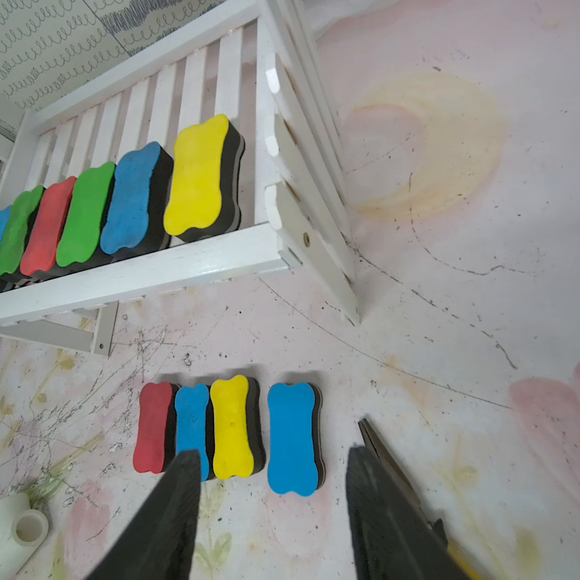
Question: Before grasping the blue eraser located at (295,469), what lateral and vertical alignment move is needed? A rough figure will do.
Answer: Right: 2 cm, down: 13 cm.

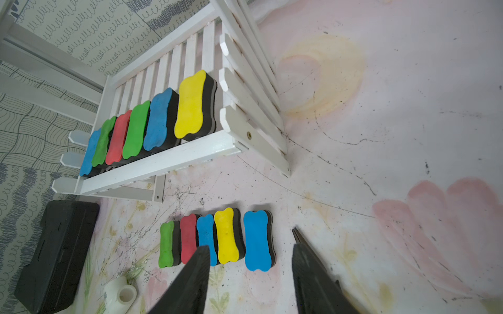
Question: Before grasping the blue eraser located at (261,256), what lateral and vertical alignment move is needed? A rough figure will do.
Answer: Right: 1 cm, down: 13 cm.

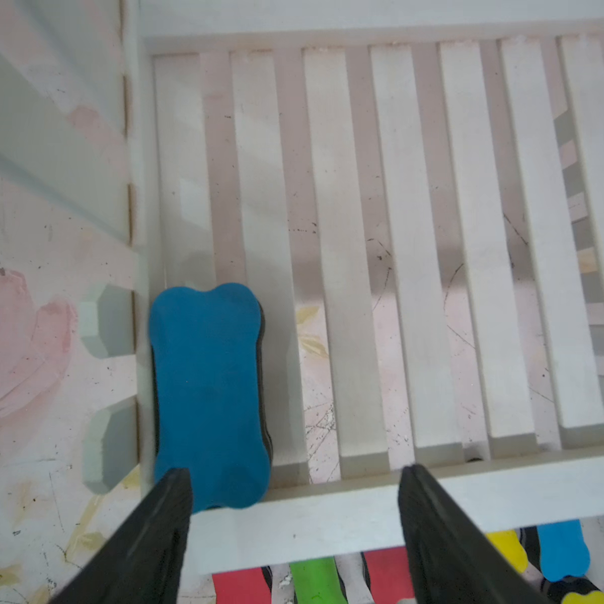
Question: Before grasping the blue eraser located at (206,325), what lateral and vertical alignment move is needed? A rough figure will do.
Answer: Left: 3 cm, up: 3 cm.

